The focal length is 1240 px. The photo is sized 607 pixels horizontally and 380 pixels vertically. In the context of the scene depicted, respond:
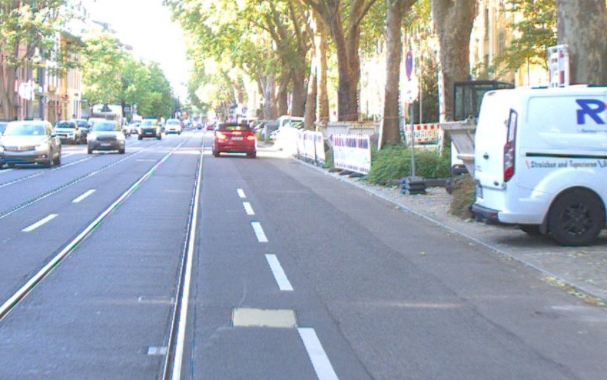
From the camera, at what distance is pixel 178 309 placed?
9.94 meters

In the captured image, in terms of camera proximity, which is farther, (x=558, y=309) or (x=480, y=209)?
(x=480, y=209)

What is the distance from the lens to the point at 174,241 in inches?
605

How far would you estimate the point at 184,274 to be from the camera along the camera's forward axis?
1228 cm

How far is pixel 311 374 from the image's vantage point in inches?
297

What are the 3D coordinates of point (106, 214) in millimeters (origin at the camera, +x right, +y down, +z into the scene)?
(-3179, 376, 19893)

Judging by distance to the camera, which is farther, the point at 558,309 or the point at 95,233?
the point at 95,233

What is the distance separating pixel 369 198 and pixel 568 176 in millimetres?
9410

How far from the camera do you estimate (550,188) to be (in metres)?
16.0

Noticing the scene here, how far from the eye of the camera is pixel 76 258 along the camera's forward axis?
13.4 m

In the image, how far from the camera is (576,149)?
16002 mm

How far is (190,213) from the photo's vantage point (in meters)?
20.0

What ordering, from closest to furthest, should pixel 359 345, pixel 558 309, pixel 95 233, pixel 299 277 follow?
pixel 359 345 < pixel 558 309 < pixel 299 277 < pixel 95 233

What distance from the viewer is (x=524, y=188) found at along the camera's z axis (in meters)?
16.0

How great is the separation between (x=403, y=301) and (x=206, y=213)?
9.42 m

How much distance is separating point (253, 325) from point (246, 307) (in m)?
0.92

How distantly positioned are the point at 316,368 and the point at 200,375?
2.41ft

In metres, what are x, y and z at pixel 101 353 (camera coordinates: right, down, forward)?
(-1.30, 1.00, 7.99)

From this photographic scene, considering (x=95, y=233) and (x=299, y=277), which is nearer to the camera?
(x=299, y=277)

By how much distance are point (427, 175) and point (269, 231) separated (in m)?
12.8

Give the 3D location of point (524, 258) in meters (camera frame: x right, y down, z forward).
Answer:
(2.59, 0.77, 14.81)

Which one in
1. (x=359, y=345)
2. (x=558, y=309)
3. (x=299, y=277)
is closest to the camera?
(x=359, y=345)

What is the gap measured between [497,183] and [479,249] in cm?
96
